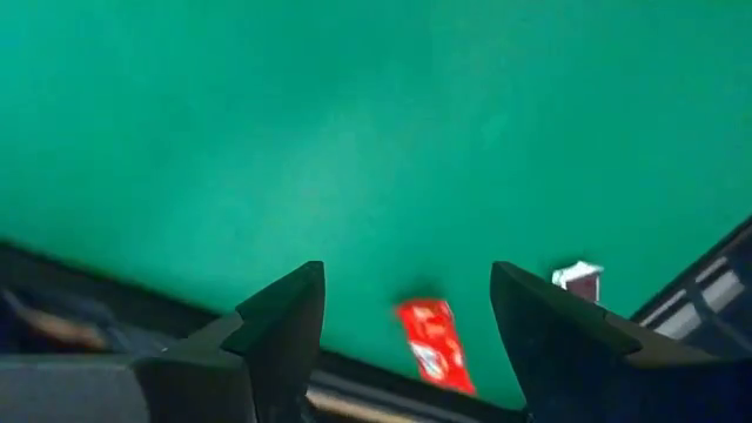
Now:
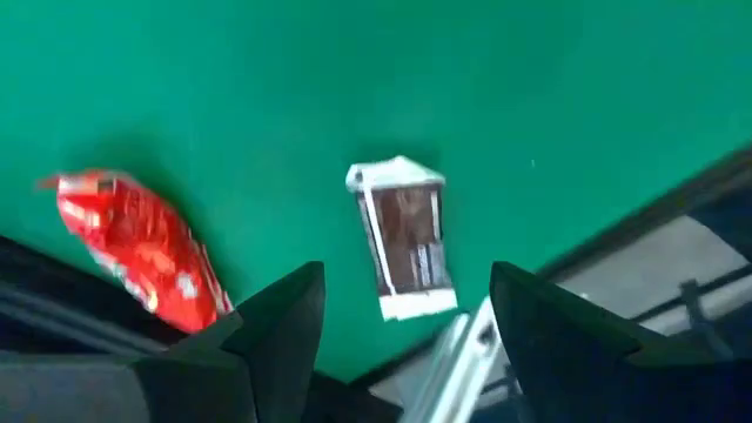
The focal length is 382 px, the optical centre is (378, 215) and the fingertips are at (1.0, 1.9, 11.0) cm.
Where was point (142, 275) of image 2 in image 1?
[441, 354]
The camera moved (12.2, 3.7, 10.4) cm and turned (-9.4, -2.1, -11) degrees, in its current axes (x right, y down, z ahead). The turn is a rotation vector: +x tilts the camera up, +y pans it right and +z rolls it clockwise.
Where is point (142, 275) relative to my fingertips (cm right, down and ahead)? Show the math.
Same point in image 1: (441, 354)
Lens distortion: small
With the camera's turn undone = (441, 354) rotated by (9.4, 2.1, 11) degrees = (431, 298)
Disparity in x = 431 - 142 = 289 px
Pixels from centre = 431 - 378 = 53 px
Depth = (focal length * move right - pixels from centre * move ahead) / disparity = (382 * 12.2 - 53 * 10.4) / 289 = (4660.4 - 551.2) / 289 = 4109.2 / 289 = 14.2 cm
Right of the camera = (x - centre x) * depth / focal length = (142 - 378) * 14.2 / 382 = -8.8 cm
Down from the camera = (y - centre y) * depth / focal length = (275 - 215) * 14.2 / 382 = 2.2 cm
From the fingertips = (right, down, depth) - fingertips = (-8.8, 2.2, 14.2) - (1.0, 1.9, 11.0) = (-9.8, 0.3, 3.2) cm
Between the fingers? no
